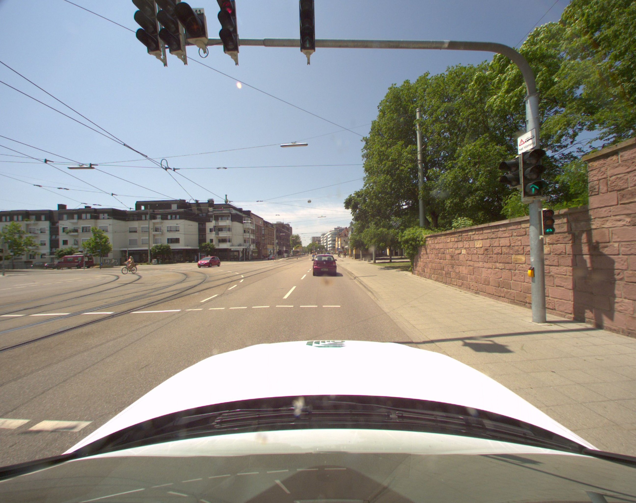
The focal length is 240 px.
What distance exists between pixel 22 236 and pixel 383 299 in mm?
70963

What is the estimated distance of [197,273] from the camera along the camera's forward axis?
2263 centimetres

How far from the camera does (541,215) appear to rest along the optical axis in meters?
5.00

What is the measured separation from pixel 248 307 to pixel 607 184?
796 centimetres

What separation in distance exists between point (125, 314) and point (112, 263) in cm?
5527

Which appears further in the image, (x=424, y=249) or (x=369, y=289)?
(x=424, y=249)

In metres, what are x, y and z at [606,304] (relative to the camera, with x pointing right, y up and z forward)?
(4.68, -0.88, 3.92)

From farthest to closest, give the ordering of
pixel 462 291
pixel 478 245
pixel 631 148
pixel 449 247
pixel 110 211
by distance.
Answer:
pixel 110 211 > pixel 449 247 > pixel 462 291 > pixel 478 245 > pixel 631 148

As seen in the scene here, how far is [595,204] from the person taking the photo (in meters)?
4.05

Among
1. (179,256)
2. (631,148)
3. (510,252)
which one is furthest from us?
(179,256)

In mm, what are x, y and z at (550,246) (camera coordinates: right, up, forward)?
(4730, 63, 4932)

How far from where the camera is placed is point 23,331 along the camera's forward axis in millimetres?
5388

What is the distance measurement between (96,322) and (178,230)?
56.9m

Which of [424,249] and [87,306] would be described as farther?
[424,249]

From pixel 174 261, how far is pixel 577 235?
61.1 metres

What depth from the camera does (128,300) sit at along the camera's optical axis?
29.7ft

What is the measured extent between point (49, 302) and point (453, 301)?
1442 centimetres

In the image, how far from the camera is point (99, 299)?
966 centimetres

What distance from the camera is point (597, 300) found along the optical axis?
4035 mm

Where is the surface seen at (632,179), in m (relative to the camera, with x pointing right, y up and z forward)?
(4.62, 1.04, 3.55)

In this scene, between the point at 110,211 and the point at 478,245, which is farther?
the point at 110,211

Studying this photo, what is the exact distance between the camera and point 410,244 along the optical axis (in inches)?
497

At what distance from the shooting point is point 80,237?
51854mm
